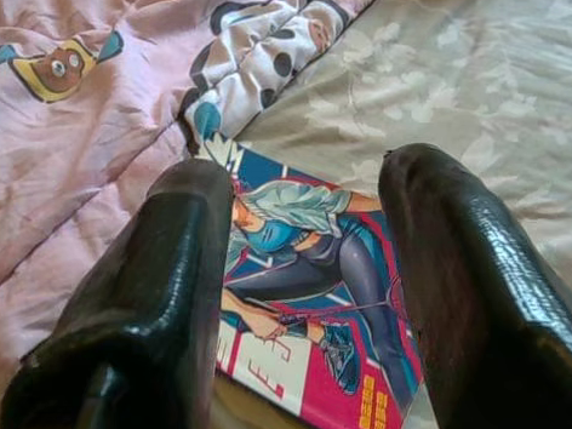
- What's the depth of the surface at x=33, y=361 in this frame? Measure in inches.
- 2.5 in
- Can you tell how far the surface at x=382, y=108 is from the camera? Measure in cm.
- 40.5 cm
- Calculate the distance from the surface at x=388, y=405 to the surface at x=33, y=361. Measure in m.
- 0.238 m
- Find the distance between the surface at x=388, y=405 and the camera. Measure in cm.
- 26.5 cm
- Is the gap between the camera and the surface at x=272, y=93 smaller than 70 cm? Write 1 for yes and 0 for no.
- 1
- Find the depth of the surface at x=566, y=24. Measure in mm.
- 461 mm
